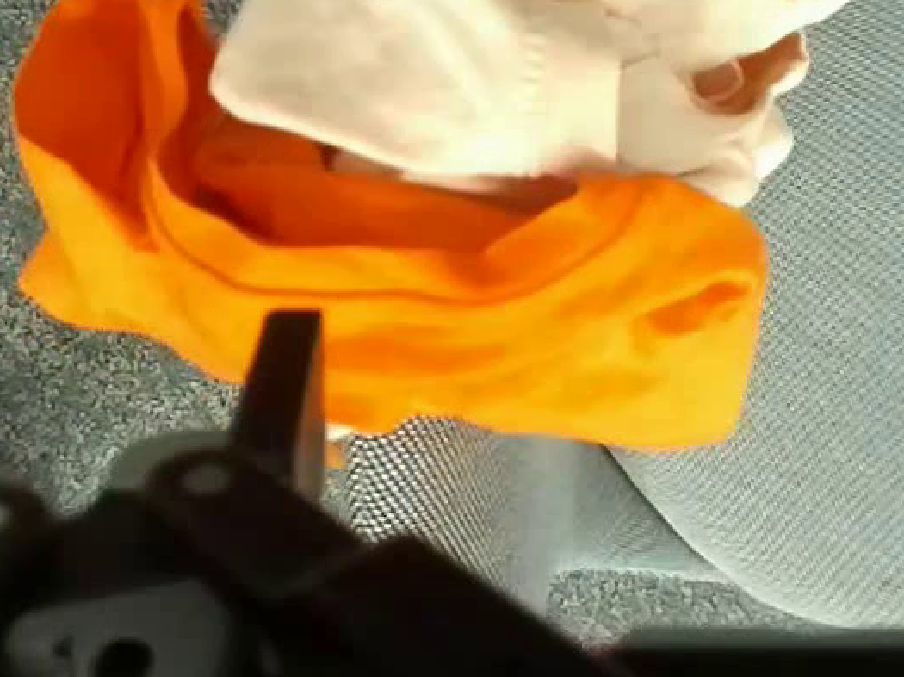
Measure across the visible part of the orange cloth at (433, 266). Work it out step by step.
Actual size ≈ 18.0 cm
Opposite edges: (16, 112), (744, 382)
Size in pixels = √((744 - 16)² + (382 - 112)²) = 776 px
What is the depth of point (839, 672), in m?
0.09
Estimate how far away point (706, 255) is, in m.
0.26
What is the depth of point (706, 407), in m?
0.29
